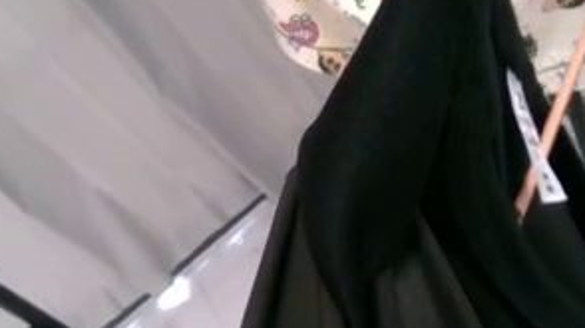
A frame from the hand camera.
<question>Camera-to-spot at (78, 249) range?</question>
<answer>Approx. 1.52 m.</answer>
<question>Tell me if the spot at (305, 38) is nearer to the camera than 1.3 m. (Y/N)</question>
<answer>Y.</answer>
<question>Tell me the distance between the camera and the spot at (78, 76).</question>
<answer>Approx. 1.38 m.</answer>
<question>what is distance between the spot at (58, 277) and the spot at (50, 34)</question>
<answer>Approx. 0.61 m.</answer>
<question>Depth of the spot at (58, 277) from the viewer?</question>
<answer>Approx. 1.56 m.</answer>
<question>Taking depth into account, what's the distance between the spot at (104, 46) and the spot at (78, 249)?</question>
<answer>Approx. 0.49 m.</answer>
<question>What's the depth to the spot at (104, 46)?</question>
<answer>Approx. 1.37 m.</answer>
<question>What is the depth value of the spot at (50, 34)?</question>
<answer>Approx. 1.31 m.</answer>
